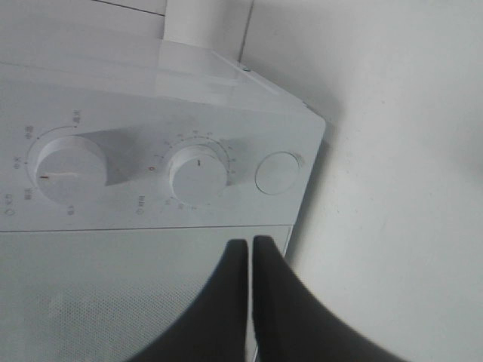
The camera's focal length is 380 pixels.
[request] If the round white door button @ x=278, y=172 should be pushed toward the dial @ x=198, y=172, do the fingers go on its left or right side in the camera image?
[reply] right
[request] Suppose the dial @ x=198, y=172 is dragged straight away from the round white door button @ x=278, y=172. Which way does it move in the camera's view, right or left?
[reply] left
